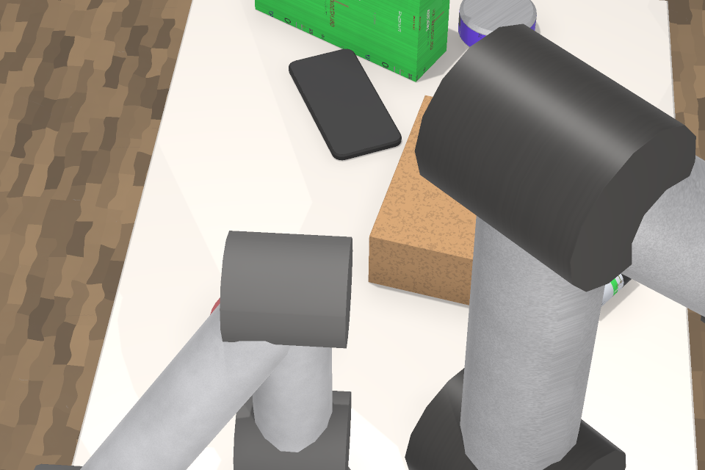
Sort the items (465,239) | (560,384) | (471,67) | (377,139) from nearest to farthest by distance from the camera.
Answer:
(471,67) < (560,384) < (465,239) < (377,139)

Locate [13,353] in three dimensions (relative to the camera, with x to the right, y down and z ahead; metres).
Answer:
(-0.503, 0.176, 2.303)

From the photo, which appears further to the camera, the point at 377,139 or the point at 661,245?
the point at 377,139

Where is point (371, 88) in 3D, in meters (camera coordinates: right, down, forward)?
(0.020, -0.156, 1.655)

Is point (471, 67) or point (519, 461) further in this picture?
point (519, 461)

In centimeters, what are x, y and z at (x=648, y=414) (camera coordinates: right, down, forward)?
(26.4, 16.0, 138.1)

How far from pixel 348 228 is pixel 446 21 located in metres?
0.29

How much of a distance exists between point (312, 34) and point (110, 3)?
1.21m

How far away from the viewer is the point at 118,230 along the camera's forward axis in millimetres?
2471

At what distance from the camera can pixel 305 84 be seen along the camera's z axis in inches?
65.30

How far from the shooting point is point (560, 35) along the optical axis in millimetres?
1728

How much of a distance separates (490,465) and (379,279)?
0.42 m

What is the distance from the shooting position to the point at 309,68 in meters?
1.68

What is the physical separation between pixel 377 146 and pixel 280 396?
51.3cm

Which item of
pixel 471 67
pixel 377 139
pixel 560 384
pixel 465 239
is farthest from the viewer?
pixel 377 139

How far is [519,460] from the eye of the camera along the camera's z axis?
1064 mm

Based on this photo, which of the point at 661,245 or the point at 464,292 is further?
the point at 464,292

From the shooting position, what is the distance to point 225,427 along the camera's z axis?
4.494 ft

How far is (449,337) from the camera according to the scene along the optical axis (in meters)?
1.44

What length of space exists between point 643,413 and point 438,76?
0.48m

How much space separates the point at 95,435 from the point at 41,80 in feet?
4.76

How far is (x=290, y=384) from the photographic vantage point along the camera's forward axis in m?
1.12

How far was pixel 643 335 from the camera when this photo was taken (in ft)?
4.73
